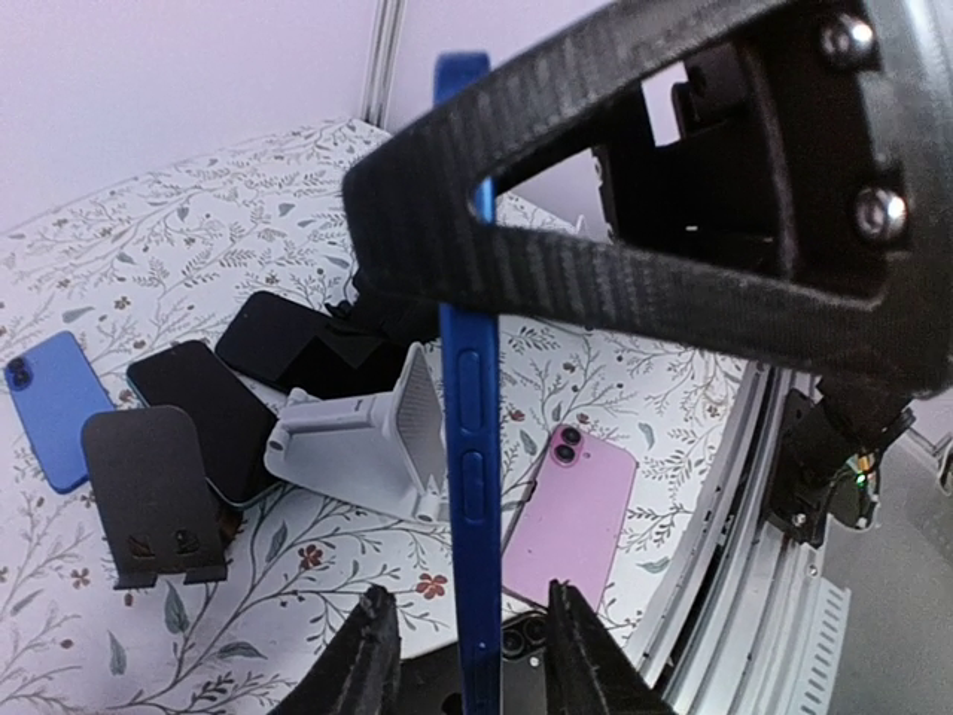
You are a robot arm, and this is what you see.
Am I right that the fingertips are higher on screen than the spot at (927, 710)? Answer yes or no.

Yes

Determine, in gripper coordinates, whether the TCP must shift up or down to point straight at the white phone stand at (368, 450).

down

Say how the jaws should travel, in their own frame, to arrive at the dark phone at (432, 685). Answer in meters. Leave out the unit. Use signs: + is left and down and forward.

(0.021, 0.171, 0.068)

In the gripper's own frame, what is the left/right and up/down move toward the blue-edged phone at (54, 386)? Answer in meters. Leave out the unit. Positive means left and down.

(0.314, 0.063)

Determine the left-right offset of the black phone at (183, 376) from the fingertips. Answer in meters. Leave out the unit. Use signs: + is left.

0.207

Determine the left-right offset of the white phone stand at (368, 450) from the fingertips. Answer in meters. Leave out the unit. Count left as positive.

0.060

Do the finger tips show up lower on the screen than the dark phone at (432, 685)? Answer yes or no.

No

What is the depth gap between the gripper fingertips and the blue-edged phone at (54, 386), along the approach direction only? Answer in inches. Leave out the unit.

7.4

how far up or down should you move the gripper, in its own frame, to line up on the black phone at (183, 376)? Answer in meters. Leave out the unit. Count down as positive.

0.068

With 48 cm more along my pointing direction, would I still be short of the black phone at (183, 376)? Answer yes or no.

No

